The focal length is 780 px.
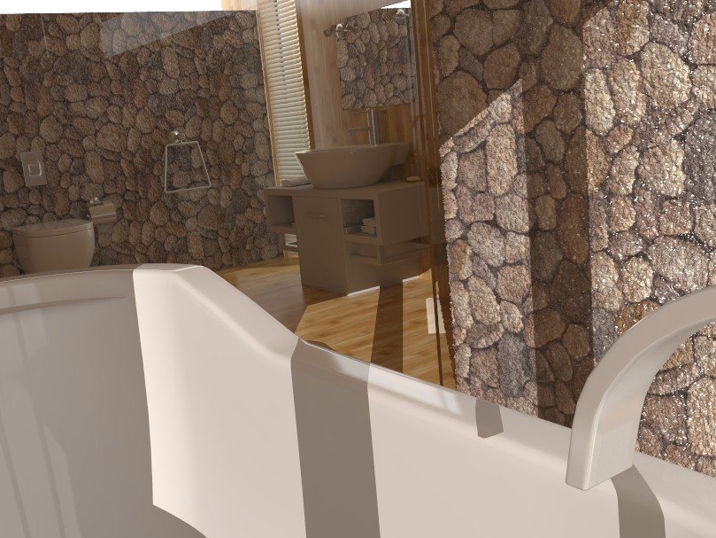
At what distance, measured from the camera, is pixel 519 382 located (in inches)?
89.8

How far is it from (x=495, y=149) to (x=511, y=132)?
0.08 m

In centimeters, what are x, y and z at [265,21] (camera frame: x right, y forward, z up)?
(-63, 533, 167)

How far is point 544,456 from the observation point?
0.83 metres

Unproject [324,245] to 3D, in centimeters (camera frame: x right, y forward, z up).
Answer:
(-19, 435, 13)

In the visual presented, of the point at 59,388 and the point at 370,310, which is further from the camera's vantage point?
the point at 370,310

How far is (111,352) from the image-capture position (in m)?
1.64

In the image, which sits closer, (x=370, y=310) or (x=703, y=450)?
(x=703, y=450)

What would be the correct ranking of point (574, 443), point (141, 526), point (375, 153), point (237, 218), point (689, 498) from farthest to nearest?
point (237, 218) → point (375, 153) → point (141, 526) → point (689, 498) → point (574, 443)

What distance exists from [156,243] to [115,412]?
3.55m

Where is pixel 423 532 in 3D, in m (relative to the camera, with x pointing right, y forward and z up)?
(0.08, 1.00, -0.33)

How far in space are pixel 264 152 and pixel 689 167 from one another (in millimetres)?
4037

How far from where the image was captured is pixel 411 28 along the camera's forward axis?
308 centimetres

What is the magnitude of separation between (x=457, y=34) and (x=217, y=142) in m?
3.29

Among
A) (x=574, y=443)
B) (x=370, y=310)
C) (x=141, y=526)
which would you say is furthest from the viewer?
(x=370, y=310)

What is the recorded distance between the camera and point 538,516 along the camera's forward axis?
834 millimetres

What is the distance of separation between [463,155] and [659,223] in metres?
0.64

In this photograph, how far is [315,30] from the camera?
488 centimetres

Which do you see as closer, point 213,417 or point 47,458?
point 213,417

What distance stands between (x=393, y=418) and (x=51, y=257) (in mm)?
3674

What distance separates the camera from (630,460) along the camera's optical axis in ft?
1.08

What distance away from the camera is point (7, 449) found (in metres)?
1.60

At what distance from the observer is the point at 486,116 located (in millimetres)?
2186
